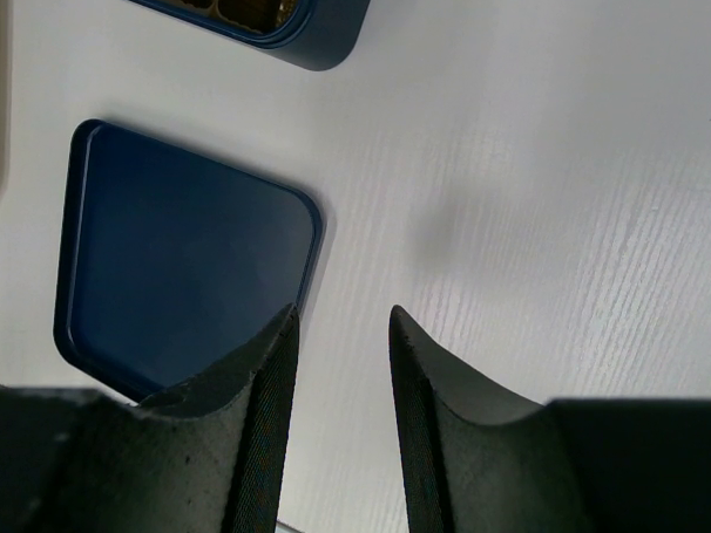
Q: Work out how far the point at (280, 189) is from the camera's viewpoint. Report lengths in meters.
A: It's roughly 0.262 m from the lens.
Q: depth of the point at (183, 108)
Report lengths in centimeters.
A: Around 27.6 cm.
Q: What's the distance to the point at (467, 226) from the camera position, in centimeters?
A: 23.3 cm from the camera.
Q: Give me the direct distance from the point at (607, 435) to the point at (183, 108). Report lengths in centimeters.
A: Around 29.3 cm, point to point.
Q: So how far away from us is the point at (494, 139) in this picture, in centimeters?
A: The depth is 22.1 cm.
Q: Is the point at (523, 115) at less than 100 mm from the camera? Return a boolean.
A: False
